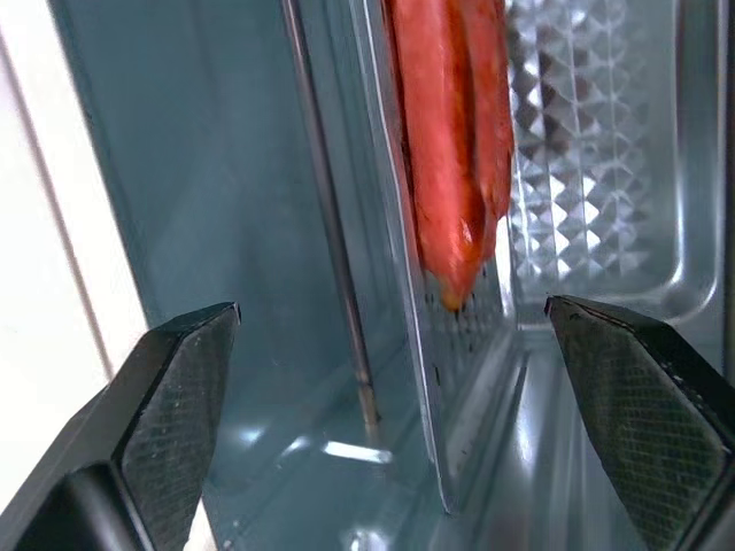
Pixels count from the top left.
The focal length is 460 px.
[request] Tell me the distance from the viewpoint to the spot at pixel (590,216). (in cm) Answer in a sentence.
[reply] The spot at pixel (590,216) has a depth from the camera of 23.3 centimetres.
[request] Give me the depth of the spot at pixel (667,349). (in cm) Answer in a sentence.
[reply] The spot at pixel (667,349) is at a depth of 7.0 centimetres.
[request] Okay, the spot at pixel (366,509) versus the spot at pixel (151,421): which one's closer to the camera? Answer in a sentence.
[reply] Comparing the spot at pixel (366,509) with the spot at pixel (151,421), the nearer to the camera is the spot at pixel (151,421).
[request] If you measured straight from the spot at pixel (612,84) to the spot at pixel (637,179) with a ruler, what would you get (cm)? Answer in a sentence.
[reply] A straight line from the spot at pixel (612,84) to the spot at pixel (637,179) would be 4.7 centimetres long.
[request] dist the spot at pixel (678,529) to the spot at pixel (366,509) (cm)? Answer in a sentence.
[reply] The vector from the spot at pixel (678,529) to the spot at pixel (366,509) has a length of 11.6 centimetres.
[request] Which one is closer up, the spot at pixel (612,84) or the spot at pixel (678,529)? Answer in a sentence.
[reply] The spot at pixel (612,84) and the spot at pixel (678,529) differ in depth, and the closer of them is the spot at pixel (678,529).
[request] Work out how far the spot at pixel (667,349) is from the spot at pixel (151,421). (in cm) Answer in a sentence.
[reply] As the crow flies, the spot at pixel (667,349) to the spot at pixel (151,421) is 7.8 centimetres.
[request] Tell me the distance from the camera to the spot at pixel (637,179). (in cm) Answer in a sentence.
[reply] The scene depth at the spot at pixel (637,179) is 22.0 centimetres.
